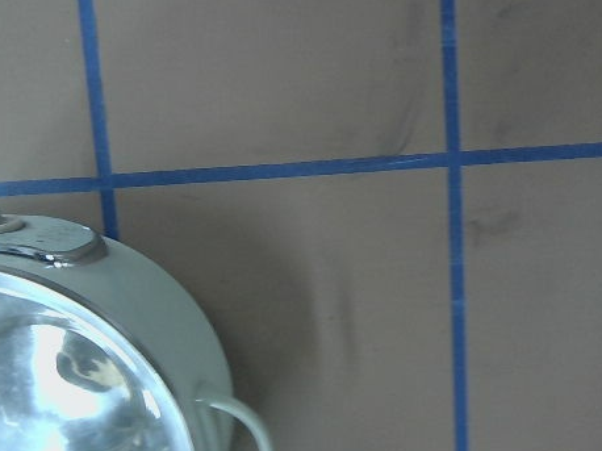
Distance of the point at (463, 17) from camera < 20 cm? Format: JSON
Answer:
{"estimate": false}
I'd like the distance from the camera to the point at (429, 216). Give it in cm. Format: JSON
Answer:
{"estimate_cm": 42.9}
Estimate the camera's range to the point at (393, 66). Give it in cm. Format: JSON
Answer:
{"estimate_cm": 41.7}
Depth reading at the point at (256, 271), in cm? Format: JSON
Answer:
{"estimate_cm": 43.7}
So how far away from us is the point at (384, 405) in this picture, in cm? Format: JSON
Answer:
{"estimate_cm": 44.8}
